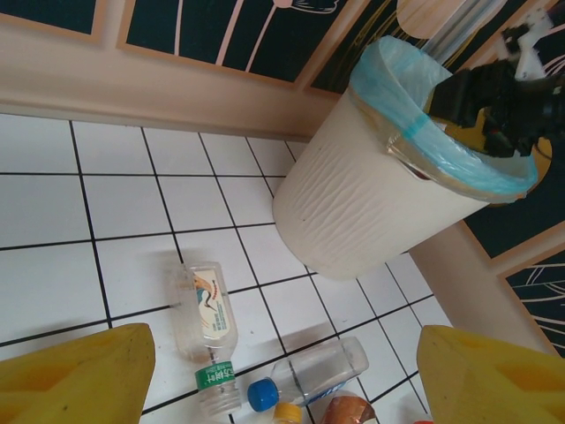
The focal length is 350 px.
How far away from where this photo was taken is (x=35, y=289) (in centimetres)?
35.6

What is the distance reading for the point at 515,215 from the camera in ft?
2.135

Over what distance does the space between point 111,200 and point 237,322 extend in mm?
231

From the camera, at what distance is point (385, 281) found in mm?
653

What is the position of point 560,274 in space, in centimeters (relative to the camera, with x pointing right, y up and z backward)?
(48.6, -10.5, -60.2)

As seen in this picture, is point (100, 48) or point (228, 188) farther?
point (228, 188)

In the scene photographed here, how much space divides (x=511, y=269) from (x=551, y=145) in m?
0.235

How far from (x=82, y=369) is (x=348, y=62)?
0.716m

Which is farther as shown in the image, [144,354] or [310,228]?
[310,228]

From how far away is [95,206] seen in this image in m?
0.442

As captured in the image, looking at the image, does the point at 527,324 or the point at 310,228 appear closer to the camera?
the point at 310,228

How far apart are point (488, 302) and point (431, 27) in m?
0.558

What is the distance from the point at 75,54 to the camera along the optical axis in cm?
46.1

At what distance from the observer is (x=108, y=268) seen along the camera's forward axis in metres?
0.406

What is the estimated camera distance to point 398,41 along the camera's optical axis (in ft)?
1.614

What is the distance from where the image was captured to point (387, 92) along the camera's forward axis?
38.7cm

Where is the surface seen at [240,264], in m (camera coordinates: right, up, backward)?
(-0.058, -0.073, -0.505)
